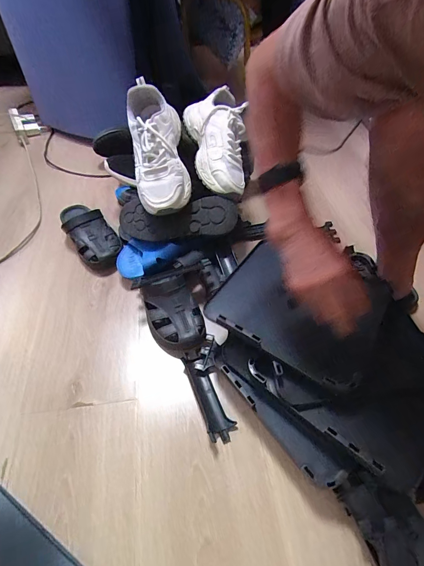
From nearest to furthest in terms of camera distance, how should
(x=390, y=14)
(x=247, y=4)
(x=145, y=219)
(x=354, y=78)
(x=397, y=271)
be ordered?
(x=390, y=14) → (x=354, y=78) → (x=397, y=271) → (x=145, y=219) → (x=247, y=4)

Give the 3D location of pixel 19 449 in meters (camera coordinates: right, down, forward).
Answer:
(-0.297, 0.256, 0.478)

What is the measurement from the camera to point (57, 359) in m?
0.577

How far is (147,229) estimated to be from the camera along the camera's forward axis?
2.185ft

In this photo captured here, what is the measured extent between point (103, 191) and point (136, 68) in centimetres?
70.2

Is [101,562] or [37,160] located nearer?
[101,562]

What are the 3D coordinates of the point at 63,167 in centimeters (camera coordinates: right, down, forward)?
(-44.9, -34.7, 93.7)

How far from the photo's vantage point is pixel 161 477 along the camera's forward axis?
18.24 inches

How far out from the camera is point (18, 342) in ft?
1.960

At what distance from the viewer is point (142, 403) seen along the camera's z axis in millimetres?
532

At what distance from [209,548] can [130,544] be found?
0.106 m

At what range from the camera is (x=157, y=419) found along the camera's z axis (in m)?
0.515

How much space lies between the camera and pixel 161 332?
584mm

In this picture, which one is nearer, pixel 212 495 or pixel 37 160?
pixel 212 495

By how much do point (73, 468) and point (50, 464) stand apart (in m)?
0.035

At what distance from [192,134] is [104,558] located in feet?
2.533

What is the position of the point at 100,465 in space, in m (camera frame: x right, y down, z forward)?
(-0.170, 0.278, 0.474)

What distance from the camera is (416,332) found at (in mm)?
494

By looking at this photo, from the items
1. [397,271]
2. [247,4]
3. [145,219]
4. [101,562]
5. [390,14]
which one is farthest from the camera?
[247,4]

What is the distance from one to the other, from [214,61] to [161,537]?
1573 millimetres

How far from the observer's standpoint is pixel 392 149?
36.9 centimetres

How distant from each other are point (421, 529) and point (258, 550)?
0.695 ft

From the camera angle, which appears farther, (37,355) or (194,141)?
(194,141)
